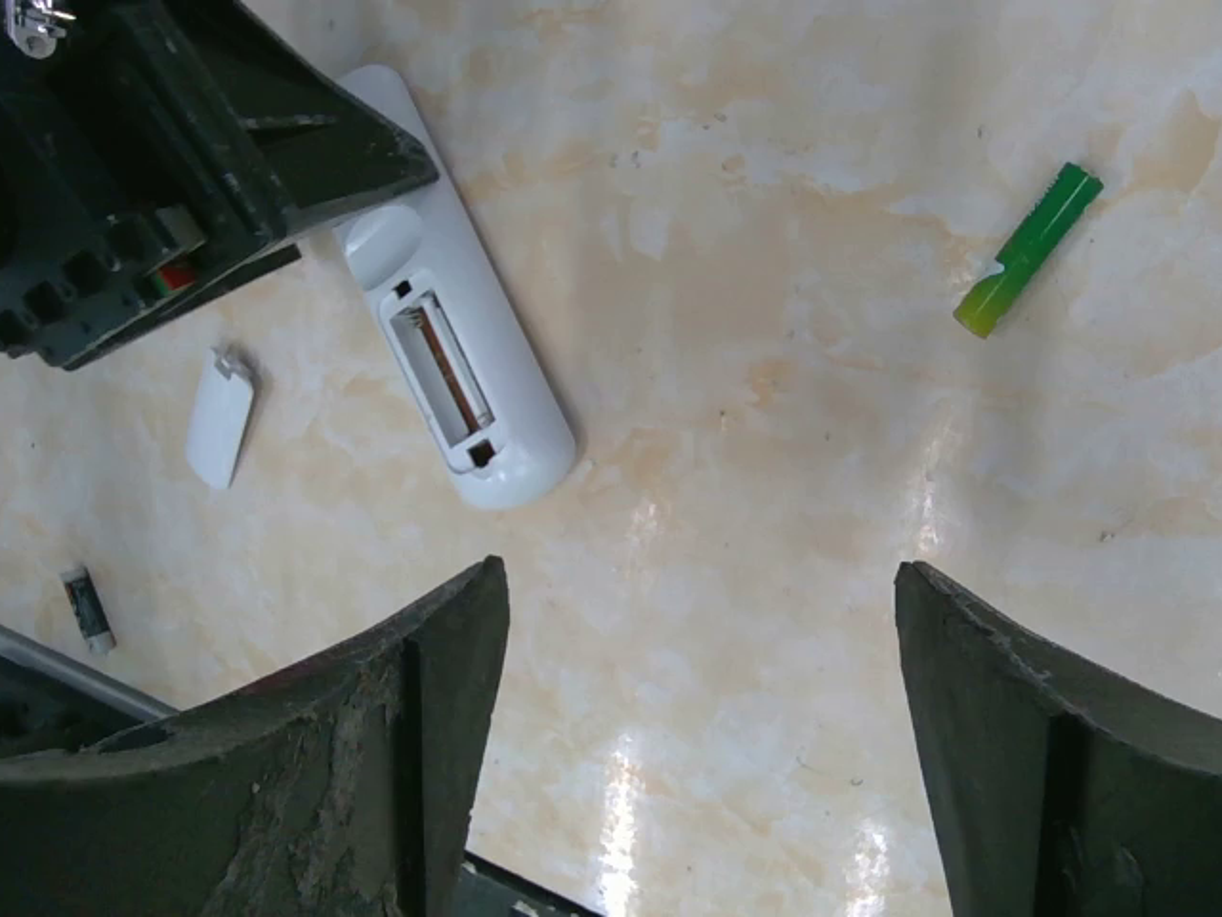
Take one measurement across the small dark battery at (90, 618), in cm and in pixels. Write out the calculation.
Real span ≈ 4.2 cm
Opposite edges: (72, 570), (104, 652)
Span in pixels = √((104 - 72)² + (652 - 570)²) = 88 px
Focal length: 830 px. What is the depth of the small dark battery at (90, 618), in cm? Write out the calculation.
Distance = focal length · real span / span in pixels = 830 · 4.2 / 88 = 39.6 cm
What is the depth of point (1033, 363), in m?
0.204
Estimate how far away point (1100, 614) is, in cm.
21.0
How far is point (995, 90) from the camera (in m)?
0.195
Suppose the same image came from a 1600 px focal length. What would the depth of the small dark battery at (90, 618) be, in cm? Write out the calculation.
Distance = focal length · real span / span in pixels = 1600 · 4.2 / 88 = 76.4 cm
